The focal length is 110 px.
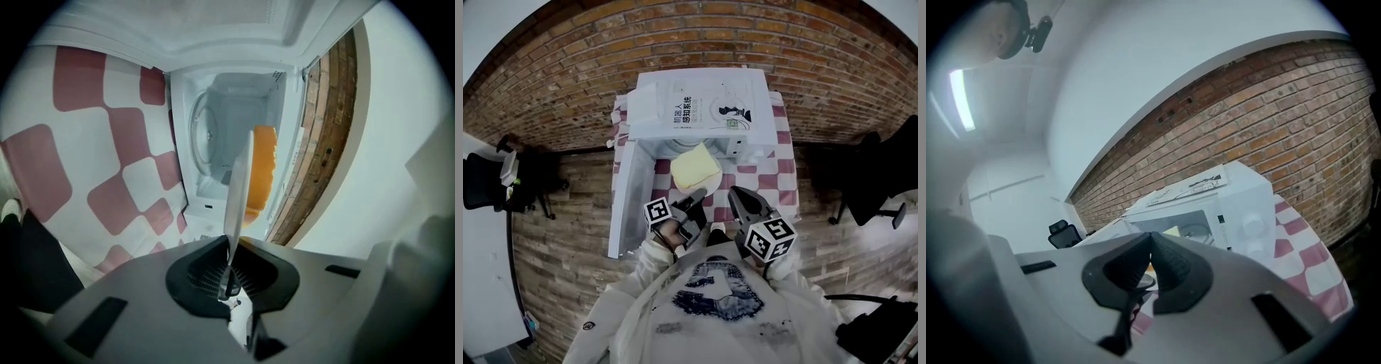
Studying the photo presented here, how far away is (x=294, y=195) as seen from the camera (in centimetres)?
62.7

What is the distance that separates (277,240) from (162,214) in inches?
41.94

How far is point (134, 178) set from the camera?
5.56 inches

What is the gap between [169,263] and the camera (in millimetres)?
54

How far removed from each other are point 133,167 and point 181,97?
153 mm

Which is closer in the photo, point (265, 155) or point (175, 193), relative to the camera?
point (265, 155)

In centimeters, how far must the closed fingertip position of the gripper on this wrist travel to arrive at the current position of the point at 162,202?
18.2

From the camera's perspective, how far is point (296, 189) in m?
0.603

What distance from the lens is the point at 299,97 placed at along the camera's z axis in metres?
0.124

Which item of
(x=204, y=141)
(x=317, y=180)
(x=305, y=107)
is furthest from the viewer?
(x=317, y=180)

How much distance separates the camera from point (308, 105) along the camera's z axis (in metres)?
0.363

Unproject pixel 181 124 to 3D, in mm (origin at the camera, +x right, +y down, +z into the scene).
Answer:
(-93, -115, 190)

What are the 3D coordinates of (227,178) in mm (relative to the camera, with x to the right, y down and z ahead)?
(-1, -12, 382)

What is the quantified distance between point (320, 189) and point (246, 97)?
0.678m

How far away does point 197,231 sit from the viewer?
316 mm

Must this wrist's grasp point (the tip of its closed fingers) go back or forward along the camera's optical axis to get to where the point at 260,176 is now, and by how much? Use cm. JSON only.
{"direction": "back", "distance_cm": 2.3}

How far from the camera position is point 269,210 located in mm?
252

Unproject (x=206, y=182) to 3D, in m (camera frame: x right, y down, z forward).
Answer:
(-0.064, 0.005, 0.327)

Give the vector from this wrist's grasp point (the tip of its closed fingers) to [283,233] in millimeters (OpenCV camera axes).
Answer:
(489, 412, 726)

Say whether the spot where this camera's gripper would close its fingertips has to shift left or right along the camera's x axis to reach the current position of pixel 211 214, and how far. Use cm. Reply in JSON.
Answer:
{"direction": "left", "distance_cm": 5.1}

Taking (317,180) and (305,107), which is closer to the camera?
(305,107)

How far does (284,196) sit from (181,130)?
67.8cm

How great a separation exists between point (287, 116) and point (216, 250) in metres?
0.207

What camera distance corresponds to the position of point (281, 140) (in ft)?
0.551

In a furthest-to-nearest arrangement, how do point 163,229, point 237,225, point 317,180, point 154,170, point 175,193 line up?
point 317,180
point 175,193
point 163,229
point 154,170
point 237,225

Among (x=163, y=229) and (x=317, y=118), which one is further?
(x=317, y=118)

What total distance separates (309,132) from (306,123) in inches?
1.97
